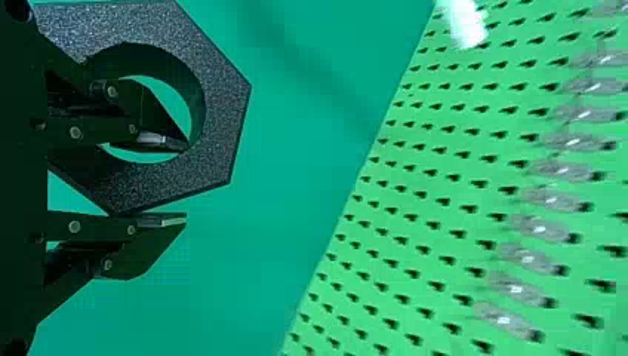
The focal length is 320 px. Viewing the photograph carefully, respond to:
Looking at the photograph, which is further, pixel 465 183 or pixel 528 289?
pixel 465 183

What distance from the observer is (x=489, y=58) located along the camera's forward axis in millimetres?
658

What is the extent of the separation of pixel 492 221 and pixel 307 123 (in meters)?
0.398

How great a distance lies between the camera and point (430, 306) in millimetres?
559

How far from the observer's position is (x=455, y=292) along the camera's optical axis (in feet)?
1.770

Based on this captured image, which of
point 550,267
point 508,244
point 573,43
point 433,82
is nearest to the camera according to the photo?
point 550,267

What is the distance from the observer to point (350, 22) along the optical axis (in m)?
0.681

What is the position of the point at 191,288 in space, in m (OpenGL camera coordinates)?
(-0.254, -0.220, -0.653)

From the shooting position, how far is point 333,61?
2.231 feet

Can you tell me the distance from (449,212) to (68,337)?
721 mm

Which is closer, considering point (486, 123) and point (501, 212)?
point (501, 212)

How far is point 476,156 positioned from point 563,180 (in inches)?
5.69

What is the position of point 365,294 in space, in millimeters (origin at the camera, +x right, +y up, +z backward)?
(101, -232, -654)

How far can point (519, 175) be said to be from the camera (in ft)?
1.769

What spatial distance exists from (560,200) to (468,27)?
0.987ft

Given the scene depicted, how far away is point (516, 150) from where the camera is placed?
1.829ft

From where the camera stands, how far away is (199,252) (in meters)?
0.646

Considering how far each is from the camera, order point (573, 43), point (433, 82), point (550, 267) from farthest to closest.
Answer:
point (433, 82)
point (573, 43)
point (550, 267)

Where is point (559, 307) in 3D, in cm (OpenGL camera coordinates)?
(34.1, -17.7, -44.2)

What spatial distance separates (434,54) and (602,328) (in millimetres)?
613

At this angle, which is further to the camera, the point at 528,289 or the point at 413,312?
the point at 413,312

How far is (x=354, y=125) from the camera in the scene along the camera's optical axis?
29.42 inches

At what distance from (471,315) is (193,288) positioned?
52.2 centimetres
